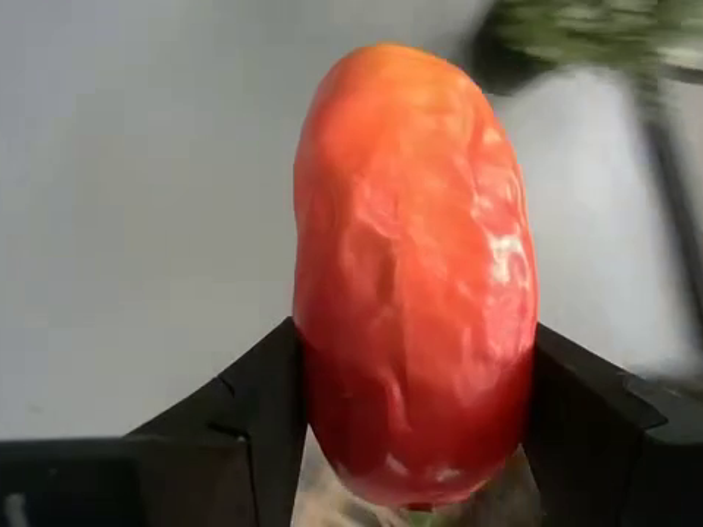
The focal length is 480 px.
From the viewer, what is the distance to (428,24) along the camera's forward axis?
37.1 cm

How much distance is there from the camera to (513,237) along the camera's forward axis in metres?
0.089

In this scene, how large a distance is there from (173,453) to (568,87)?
43.8 cm

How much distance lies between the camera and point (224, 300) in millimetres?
284

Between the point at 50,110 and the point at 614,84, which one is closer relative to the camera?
the point at 50,110

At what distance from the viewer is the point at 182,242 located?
0.285 m

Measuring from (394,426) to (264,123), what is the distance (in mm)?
275

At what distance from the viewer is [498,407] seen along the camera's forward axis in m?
0.080

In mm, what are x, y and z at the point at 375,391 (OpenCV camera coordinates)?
(4, 21, 77)

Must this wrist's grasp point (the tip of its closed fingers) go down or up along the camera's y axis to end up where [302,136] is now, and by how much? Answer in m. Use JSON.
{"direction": "up", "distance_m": 0.045}

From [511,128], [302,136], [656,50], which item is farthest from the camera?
[511,128]

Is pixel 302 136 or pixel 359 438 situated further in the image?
pixel 302 136

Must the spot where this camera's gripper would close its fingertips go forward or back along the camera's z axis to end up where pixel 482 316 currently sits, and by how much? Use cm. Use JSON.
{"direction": "back", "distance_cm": 2.9}

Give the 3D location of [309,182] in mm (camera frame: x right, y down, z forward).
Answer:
(-8, -16, 96)

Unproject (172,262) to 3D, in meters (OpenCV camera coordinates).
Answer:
(-0.104, 0.000, 0.281)

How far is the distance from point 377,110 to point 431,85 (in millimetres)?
15

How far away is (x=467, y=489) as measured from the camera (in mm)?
83

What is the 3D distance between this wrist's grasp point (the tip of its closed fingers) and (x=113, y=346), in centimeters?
21.4

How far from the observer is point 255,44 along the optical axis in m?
0.328

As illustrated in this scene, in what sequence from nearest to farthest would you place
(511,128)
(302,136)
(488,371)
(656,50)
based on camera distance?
(488,371)
(302,136)
(656,50)
(511,128)

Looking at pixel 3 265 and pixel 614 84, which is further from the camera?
pixel 614 84

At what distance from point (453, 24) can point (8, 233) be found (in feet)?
1.118

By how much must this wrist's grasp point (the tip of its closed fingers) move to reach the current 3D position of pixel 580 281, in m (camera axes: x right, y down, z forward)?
(0.158, -0.004, 0.242)

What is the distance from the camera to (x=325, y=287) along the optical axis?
0.275ft

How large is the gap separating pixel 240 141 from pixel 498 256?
256mm

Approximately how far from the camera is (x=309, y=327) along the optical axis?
87mm

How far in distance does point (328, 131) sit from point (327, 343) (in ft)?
0.141
